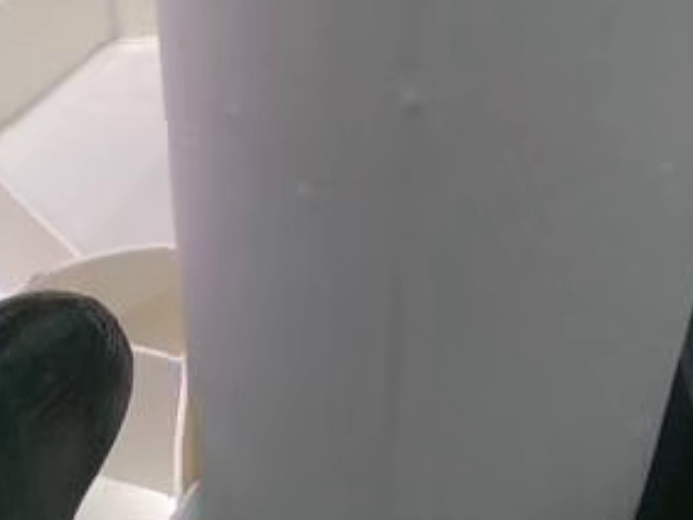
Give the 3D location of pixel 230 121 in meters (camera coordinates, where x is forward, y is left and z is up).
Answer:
(0.063, 0.007, 0.009)

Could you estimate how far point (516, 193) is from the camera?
0.199 ft

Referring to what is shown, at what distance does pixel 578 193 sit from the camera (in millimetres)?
62

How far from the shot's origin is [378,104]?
5.7cm

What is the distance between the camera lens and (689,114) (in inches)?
2.46

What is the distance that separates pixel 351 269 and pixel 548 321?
0.045 feet

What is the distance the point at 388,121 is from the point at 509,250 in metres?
0.01

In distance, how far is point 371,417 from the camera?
68 mm

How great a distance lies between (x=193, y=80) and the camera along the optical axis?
0.212 feet

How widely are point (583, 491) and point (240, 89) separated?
4.1cm

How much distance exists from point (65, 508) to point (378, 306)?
0.04m

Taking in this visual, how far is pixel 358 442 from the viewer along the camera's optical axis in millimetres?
70

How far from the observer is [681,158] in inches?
2.57

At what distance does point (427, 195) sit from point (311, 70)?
0.033 feet

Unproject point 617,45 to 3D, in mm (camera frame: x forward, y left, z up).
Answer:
(57, -16, 12)

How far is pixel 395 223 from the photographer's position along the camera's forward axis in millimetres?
61

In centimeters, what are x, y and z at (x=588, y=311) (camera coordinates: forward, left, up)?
(6.7, -1.6, -0.3)
